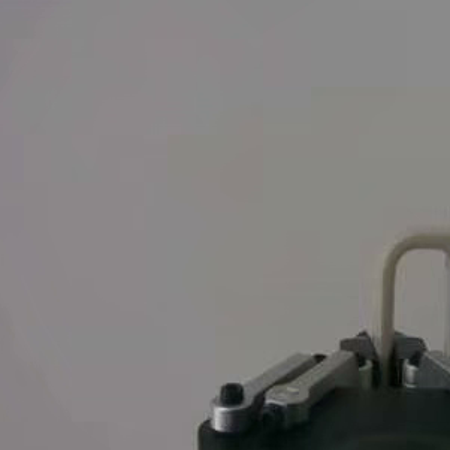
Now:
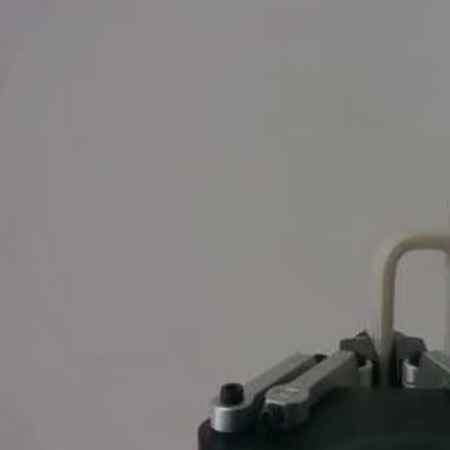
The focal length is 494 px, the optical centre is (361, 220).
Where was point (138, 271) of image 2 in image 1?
[71, 92]
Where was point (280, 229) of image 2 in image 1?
[202, 34]
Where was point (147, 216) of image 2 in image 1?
[70, 33]
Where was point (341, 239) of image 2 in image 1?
[265, 39]
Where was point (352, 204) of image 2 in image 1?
out of view
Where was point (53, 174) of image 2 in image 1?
out of view
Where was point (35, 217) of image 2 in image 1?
out of view
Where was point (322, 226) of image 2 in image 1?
[244, 27]
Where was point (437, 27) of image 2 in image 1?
out of view
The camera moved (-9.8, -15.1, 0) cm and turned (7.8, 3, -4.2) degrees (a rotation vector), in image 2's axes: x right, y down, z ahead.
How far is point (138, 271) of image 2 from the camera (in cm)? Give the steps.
In image 1: (71, 92)
Lens distortion: small
Without the rotation = (71, 92) rotated by (-7.8, -3, 4.2) degrees = (52, 137)
Parallax in y = 137 - 271 = -134 px
Pixels from centre = 137 - 220 = -83 px
Depth = (focal length × move down - pixels from centre × move ahead) / parallax = (494 × (-15.1) - (-83) × 0) / (-134) = (-7459.4 - 0) / (-134) = -7459.4 / (-134) = 55.7 cm
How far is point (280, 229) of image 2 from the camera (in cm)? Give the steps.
In image 1: (202, 34)
Lens distortion: small
Without the rotation = (202, 34) rotated by (-7.8, -3, 4.2) degrees = (192, 93)
Parallax in y = 93 - 229 = -136 px
Pixels from centre = 93 - 220 = -127 px
Depth = (focal length × move down - pixels from centre × move ahead) / parallax = (494 × (-15.1) - (-127) × 0) / (-136) = (-7459.4 - 0) / (-136) = -7459.4 / (-136) = 54.8 cm
